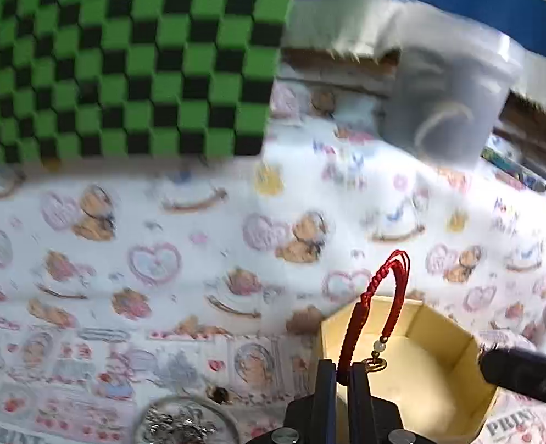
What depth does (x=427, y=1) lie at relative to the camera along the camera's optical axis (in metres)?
0.20

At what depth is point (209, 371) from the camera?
0.21 metres

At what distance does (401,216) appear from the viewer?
0.673 ft

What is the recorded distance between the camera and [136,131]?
146 millimetres

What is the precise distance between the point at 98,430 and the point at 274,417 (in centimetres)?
11.2

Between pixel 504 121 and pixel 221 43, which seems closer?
pixel 221 43

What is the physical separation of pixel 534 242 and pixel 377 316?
14.6cm

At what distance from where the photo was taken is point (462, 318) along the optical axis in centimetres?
26.0

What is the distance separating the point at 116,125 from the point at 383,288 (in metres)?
0.20

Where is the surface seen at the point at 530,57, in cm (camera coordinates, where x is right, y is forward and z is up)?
(22.2, 21.9, 17.0)

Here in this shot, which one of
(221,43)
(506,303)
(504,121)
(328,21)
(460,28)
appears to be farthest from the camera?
(504,121)

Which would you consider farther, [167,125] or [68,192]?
[68,192]

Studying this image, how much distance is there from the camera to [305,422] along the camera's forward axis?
0.08 metres

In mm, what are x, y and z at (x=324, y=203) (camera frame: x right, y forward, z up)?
(30, 197, 11)

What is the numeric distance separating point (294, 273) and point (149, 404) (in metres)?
0.13

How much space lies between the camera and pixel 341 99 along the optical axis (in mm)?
271

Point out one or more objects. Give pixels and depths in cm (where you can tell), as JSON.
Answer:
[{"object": "yellow octagonal box", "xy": [454, 356], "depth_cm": 21.5}, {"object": "red cord bracelet", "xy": [377, 310]}]

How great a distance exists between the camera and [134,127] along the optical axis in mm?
145
